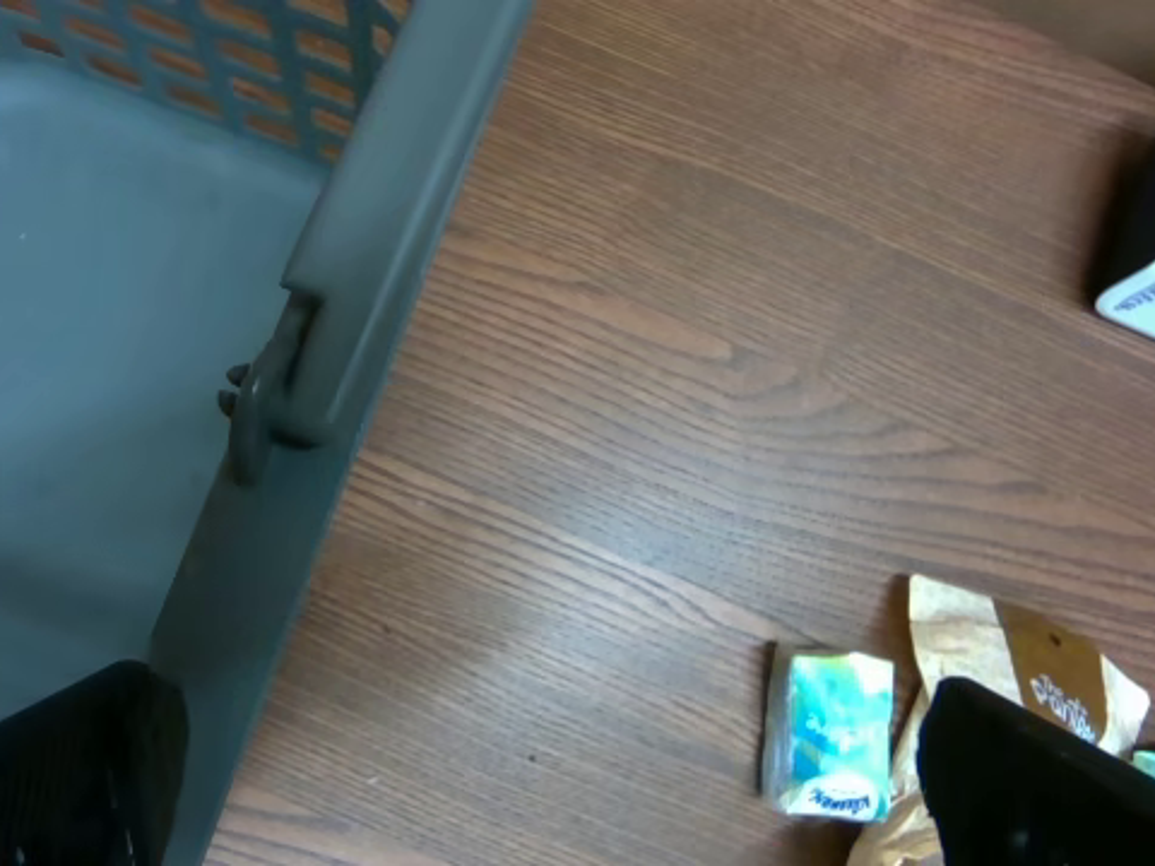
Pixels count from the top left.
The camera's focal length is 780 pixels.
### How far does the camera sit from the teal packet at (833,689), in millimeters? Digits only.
355

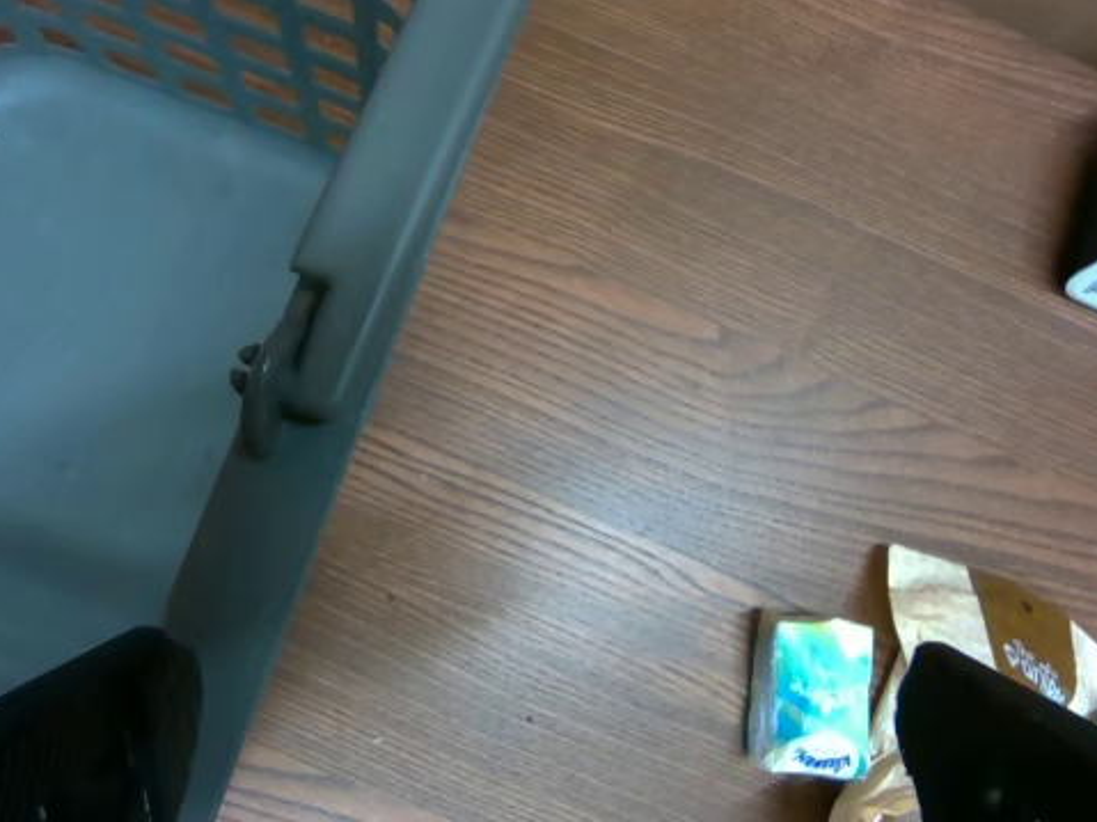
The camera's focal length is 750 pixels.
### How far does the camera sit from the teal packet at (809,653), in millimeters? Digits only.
355

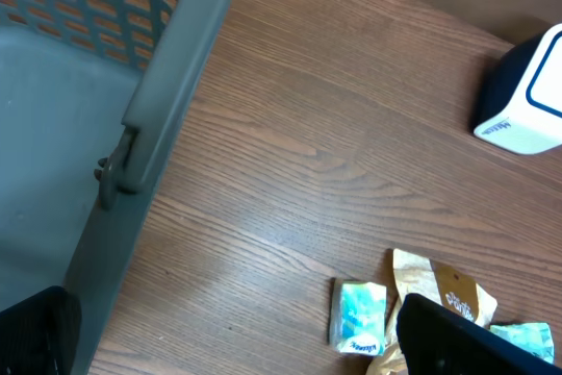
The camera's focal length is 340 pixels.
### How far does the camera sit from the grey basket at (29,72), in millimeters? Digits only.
348

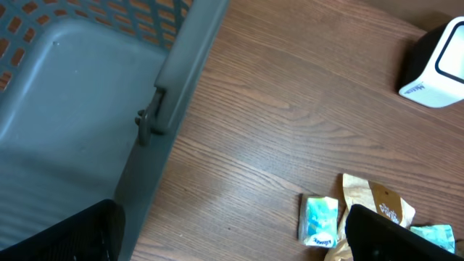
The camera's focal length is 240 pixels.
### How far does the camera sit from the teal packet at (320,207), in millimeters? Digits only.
355

